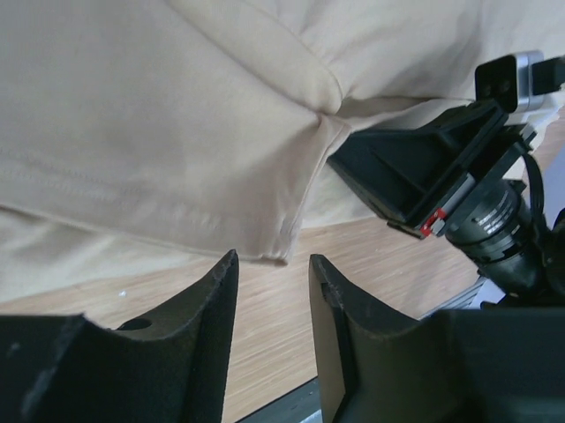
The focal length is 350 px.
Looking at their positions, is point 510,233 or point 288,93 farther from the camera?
point 510,233

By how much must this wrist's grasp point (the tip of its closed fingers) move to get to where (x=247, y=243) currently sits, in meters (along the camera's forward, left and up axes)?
(0.057, 0.018, 0.000)

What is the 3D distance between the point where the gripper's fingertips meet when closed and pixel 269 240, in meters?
0.06

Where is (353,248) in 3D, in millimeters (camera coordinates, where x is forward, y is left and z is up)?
(357, -72, -37)

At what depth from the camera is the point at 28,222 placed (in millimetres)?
143

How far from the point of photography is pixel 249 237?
20.7cm

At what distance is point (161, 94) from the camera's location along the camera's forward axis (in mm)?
162

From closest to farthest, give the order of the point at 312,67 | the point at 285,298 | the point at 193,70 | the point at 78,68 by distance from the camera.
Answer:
the point at 78,68
the point at 193,70
the point at 312,67
the point at 285,298

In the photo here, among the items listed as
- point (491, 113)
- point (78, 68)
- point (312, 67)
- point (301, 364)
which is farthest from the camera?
point (301, 364)

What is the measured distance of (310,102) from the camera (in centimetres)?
21.4

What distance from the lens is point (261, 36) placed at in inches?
6.88

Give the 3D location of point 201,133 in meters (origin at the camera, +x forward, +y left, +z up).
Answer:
(0.184, 0.043, 0.043)

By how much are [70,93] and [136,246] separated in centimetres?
7.5

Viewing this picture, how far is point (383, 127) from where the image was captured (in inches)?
10.23

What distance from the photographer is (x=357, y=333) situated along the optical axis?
0.06 meters

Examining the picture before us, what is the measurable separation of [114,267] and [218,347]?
10.5 cm

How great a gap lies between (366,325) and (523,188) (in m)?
0.24

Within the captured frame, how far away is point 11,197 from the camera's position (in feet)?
0.45

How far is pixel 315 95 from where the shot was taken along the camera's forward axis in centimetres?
21.2

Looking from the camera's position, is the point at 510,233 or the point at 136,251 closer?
the point at 136,251

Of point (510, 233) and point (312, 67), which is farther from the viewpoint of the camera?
point (510, 233)

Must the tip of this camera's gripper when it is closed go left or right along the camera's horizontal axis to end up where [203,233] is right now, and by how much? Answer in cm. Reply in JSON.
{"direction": "left", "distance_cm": 4.2}

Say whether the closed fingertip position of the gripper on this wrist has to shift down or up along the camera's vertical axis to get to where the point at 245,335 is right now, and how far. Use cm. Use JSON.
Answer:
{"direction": "down", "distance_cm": 9.7}

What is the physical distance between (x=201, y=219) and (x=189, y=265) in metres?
0.06

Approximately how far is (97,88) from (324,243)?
22.4 cm

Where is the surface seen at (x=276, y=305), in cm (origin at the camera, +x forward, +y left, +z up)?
(32.9, 0.6, -8.7)

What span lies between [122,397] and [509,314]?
4.7 centimetres
